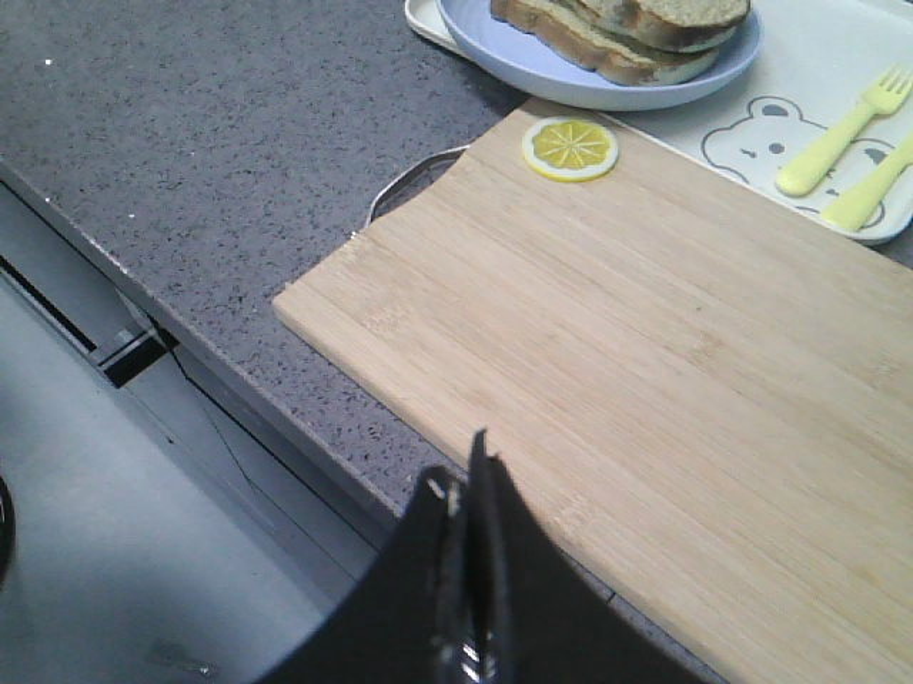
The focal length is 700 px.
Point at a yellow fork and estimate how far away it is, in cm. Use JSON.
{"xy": [882, 99], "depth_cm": 47.3}
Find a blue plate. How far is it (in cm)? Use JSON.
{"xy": [467, 24], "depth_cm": 49.8}
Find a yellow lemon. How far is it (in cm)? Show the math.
Position in the image: (565, 148)
Edges: (522, 149), (618, 149)
Size in the image = 618 - 522 = 96 px
Actual size ≈ 5.8 cm
Distance = focal length * actual size / size in the image = 700 * 5.8 / 96 = 42.3 cm
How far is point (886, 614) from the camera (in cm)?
27.4
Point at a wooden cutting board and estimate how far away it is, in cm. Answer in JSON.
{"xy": [679, 359], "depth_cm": 34.4}
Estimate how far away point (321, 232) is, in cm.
41.4
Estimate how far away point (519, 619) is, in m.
0.071
